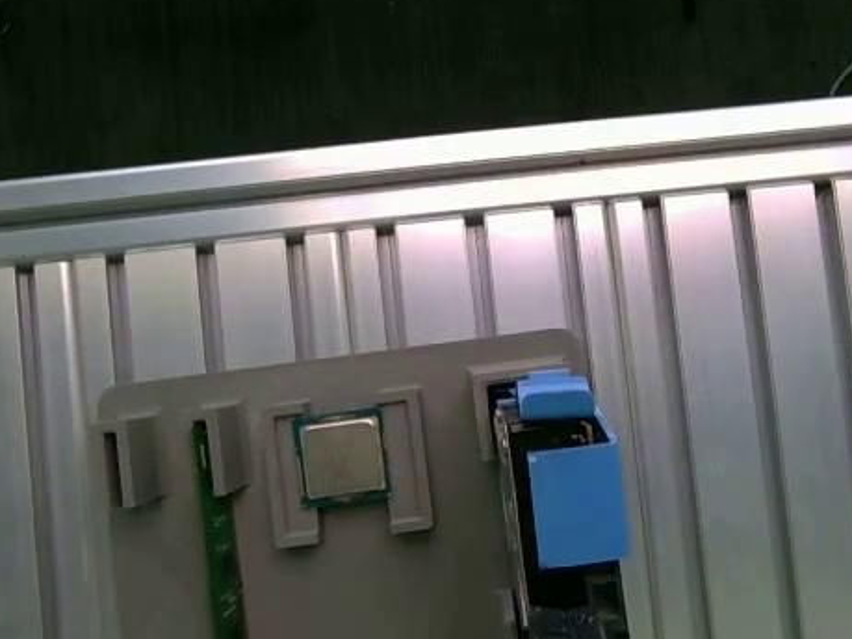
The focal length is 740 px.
The physical width of the processor chip comes out to 34 millimetres.
Measured point to point, the green memory stick at (225, 600) and the processor chip at (342, 456) are 73 millimetres apart.
